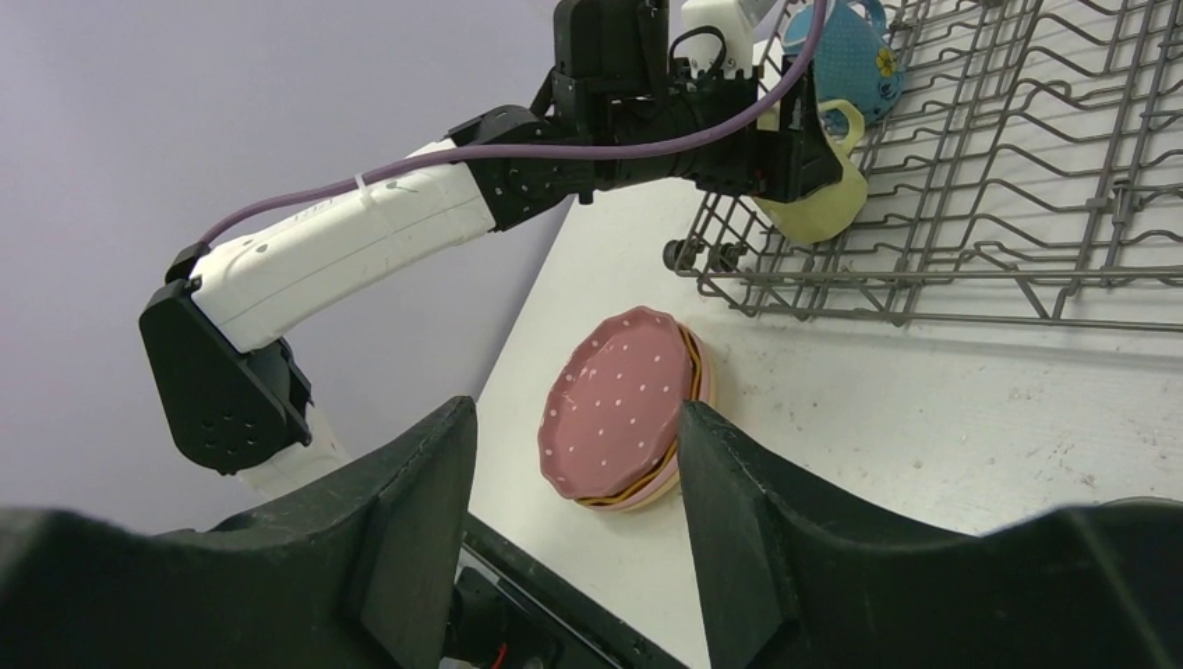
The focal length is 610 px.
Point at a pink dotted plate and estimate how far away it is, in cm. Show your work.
Location: (622, 386)
Edges: (584, 498), (647, 308)
Apparent size = √((647 - 584)² + (498 - 308)²) = 200 px
Physical size ≈ 19.1 cm
Depth = focal length × physical size / apparent size = 610 × 19.1 / 200 = 58.3 cm
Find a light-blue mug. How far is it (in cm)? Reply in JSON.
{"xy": [855, 66], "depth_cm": 52.5}
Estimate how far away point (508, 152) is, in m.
0.363
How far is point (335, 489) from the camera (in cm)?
8.7
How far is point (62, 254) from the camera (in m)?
0.626
